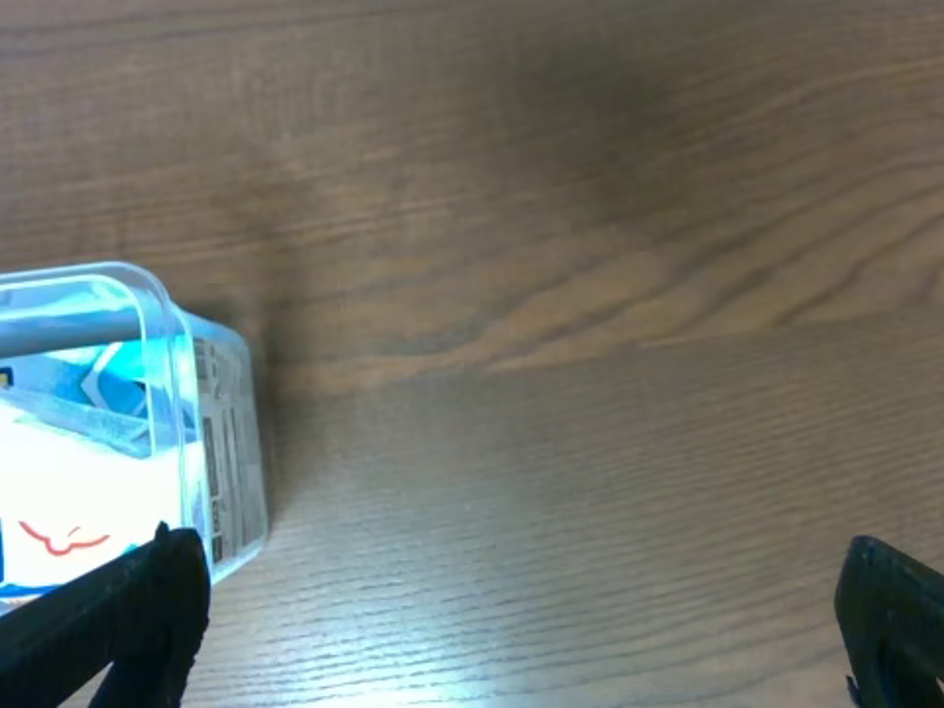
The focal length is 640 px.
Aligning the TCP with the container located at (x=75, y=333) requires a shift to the left.
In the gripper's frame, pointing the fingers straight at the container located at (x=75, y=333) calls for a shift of 19cm to the left and 4cm down.
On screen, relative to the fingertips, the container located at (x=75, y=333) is higher.
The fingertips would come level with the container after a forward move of 18cm.
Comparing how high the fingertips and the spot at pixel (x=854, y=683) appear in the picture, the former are higher.
